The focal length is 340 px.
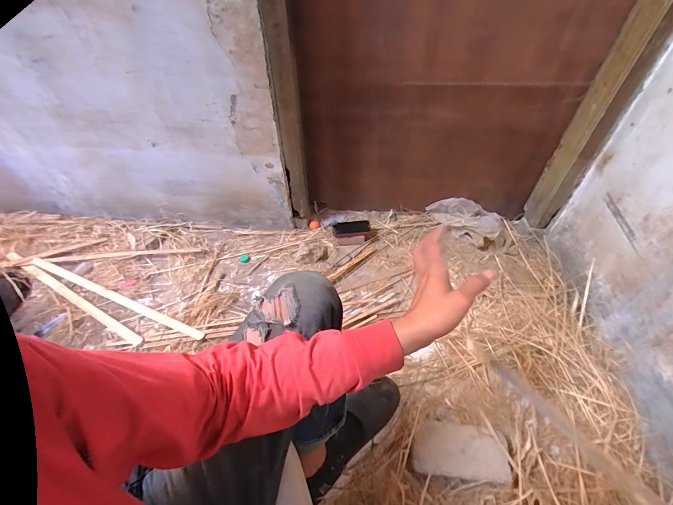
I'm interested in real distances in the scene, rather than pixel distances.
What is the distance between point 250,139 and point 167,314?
1.971ft

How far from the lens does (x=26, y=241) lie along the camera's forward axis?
4.274 feet

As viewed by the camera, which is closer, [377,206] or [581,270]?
[581,270]

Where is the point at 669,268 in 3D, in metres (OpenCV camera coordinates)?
(0.709, 0.035, 0.722)

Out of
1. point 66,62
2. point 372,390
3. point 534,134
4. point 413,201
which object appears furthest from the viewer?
point 413,201

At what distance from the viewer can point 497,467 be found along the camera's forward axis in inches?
28.94

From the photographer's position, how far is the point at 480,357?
36.49 inches

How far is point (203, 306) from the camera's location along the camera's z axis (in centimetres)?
105.2

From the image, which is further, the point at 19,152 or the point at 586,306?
the point at 19,152

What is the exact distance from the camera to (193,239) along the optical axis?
1.28m

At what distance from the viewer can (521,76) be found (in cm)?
98.2

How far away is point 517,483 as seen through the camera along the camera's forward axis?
0.73 meters

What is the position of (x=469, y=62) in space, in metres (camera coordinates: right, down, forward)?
(0.384, -0.550, 0.982)

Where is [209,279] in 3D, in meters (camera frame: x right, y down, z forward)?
(-0.425, 0.090, 1.137)

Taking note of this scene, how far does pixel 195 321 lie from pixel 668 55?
1.36 metres

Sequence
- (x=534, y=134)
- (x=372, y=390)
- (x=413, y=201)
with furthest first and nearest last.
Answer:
1. (x=413, y=201)
2. (x=534, y=134)
3. (x=372, y=390)

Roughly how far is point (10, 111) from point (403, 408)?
1.43 meters

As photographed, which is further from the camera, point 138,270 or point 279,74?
point 138,270

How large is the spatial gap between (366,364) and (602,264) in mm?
865

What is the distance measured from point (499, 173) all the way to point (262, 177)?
32.87 inches

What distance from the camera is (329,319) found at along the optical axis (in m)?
0.51

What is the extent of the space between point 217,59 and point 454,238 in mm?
933

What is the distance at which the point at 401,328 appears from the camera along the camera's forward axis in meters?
0.41
